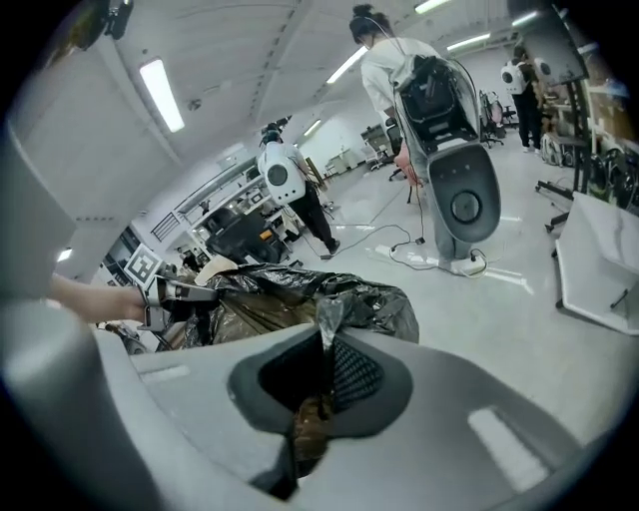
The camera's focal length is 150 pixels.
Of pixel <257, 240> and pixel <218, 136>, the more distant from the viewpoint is pixel <218, 136>.
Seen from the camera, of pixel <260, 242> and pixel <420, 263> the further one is pixel <260, 242>.
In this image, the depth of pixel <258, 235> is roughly 4.7 ft.
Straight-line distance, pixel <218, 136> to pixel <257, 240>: 10.3 ft.
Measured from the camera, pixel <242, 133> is 9.0 ft away.
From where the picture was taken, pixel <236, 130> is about 8.6 ft away.
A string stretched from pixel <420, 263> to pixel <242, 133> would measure 13.9 ft.
